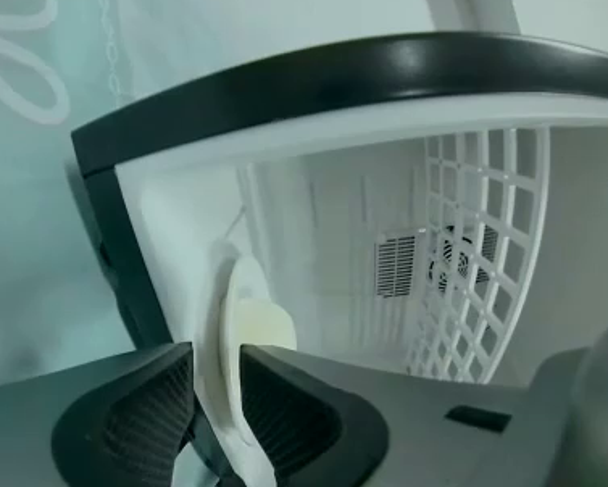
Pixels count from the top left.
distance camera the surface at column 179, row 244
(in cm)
It's roughly 10.2 cm from the lens.
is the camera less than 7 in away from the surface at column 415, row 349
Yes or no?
no
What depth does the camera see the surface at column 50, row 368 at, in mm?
About 64 mm.
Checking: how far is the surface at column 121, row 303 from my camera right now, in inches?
The surface at column 121, row 303 sits about 4.6 in away.
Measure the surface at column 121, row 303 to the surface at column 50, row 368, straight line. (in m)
The distance is about 0.057 m.
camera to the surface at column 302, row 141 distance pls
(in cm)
Approximately 7.4 cm.
